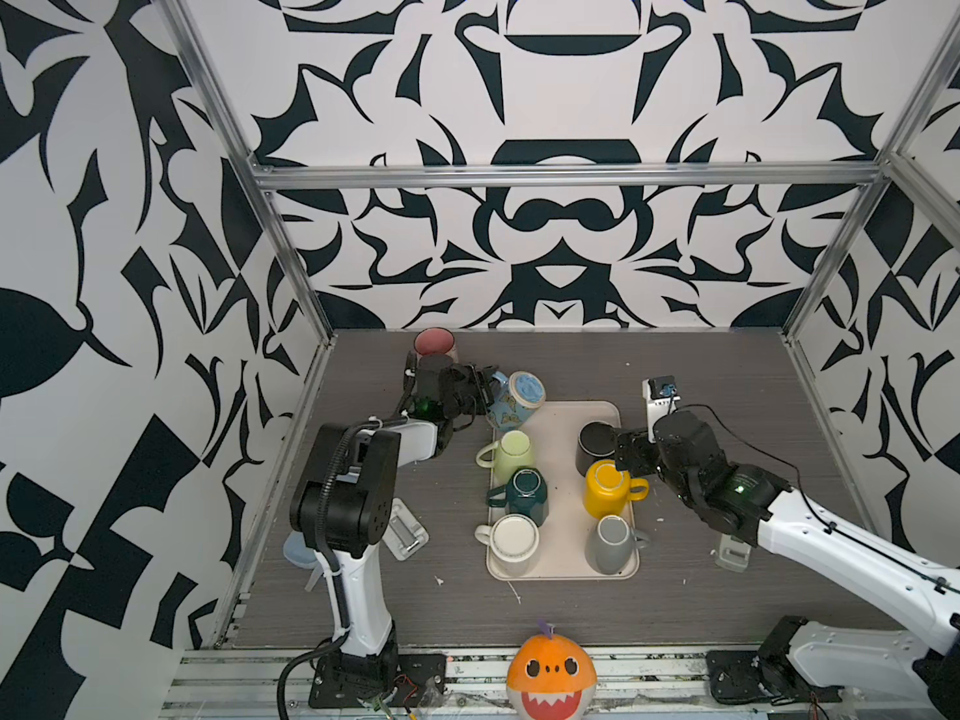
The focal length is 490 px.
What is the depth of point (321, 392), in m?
1.211
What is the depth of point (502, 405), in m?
0.964
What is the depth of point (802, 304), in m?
1.197
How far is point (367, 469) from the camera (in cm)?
54.6
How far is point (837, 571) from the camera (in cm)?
49.3
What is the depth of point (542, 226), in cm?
106.3
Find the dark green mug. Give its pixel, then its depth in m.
(526, 492), 0.837 m
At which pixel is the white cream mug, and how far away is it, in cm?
(512, 540), 81.5 cm
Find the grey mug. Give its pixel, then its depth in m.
(609, 545), 0.791 m
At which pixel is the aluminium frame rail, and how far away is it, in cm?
(265, 175), 93.9 cm
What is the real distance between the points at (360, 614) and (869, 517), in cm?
95.0
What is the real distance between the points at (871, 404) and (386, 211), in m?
1.069
